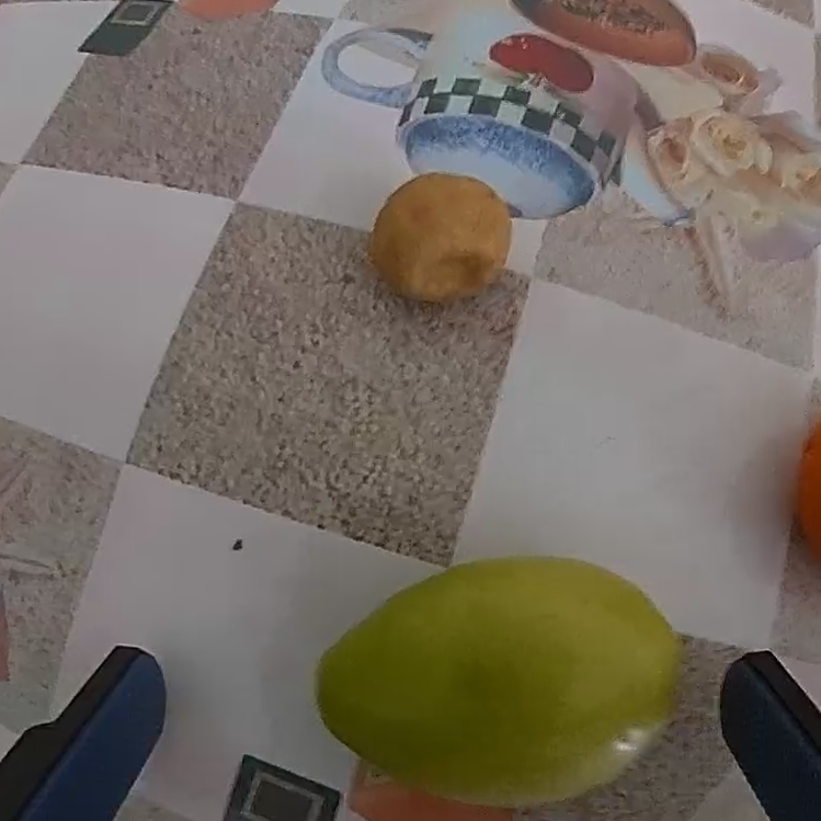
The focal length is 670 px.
For my lab report, what is the width of the small brown fruit located at (441, 235)? Answer in a sentence.
Answer: A gripper closing on the small brown fruit located at (441, 235) needs an opening of about 0.025 m.
What depth would a depth sensor at the camera report for the small brown fruit located at (441, 235)? Answer in a sentence.
Answer: The distance between the camera and the small brown fruit located at (441, 235) comes out to 0.113 m.
Could you estimate how far the green mango located at (502, 680) is from the camera? Answer in a sentence.
Answer: The camera sees the green mango located at (502, 680) at a depth of 0.084 m.
